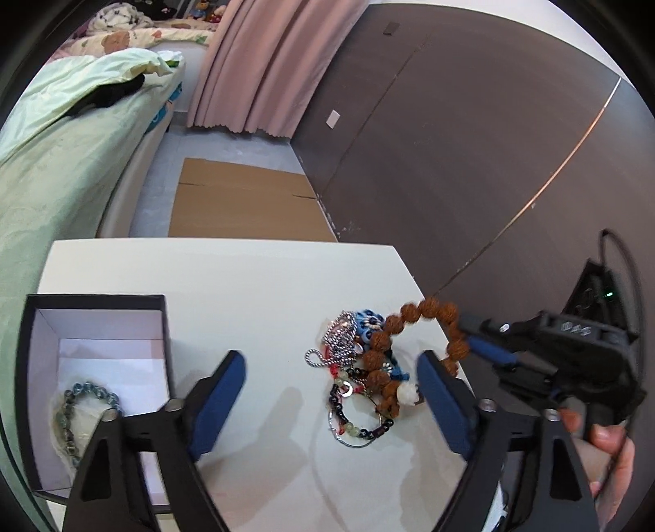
### Please tell me the depth of the dark wardrobe wall at <470, 143> as seen from the camera. Reply in plain English.
55.0 centimeters, roughly.

### Taking depth into account, what's the distance between the white table at <245, 286> and the point at <139, 393>? Reply in plain English.
I'd say 13.0 centimeters.

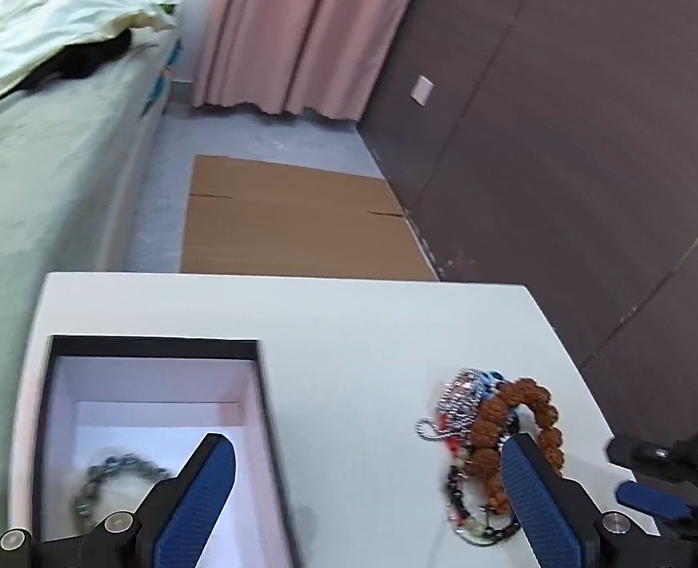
### Please tell me the depth of the white table at <363, 332> as seen from the camera. Reply in plain English.
29.6 centimeters, roughly.

### Taking depth into account, what's the distance between the dark wall at <629, 97> and the point at <345, 65>? Reply in plain English.
I'd say 112.7 centimeters.

